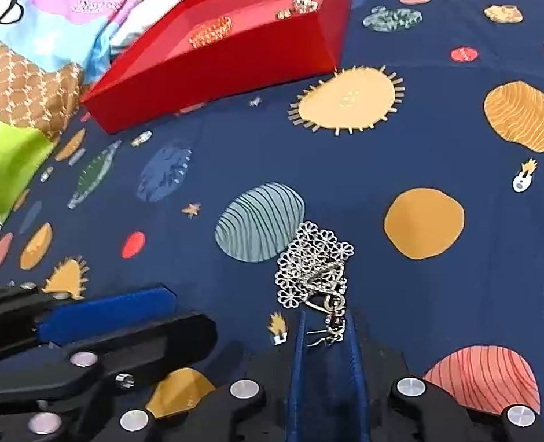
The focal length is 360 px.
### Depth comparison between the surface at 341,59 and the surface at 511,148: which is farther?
The surface at 341,59.

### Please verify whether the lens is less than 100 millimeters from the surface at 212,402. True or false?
True.

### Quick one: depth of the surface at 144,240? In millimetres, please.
210 millimeters.

